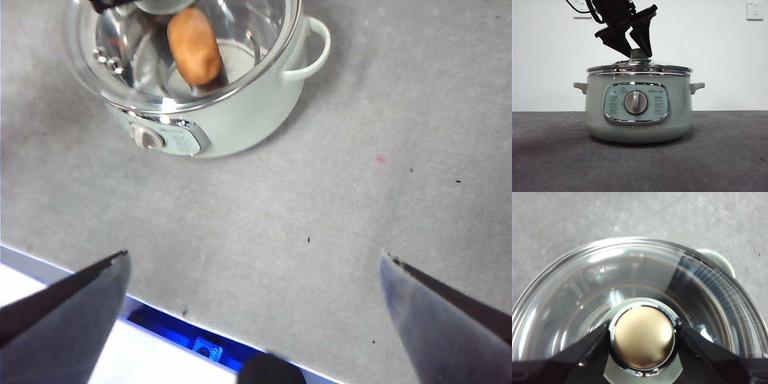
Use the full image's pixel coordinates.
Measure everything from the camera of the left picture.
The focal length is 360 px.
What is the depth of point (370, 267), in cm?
40.5
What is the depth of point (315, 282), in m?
0.407
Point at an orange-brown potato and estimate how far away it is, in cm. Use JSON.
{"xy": [193, 45], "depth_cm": 38.8}
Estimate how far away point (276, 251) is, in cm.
42.3
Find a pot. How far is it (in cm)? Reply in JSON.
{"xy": [233, 120], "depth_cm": 37.6}
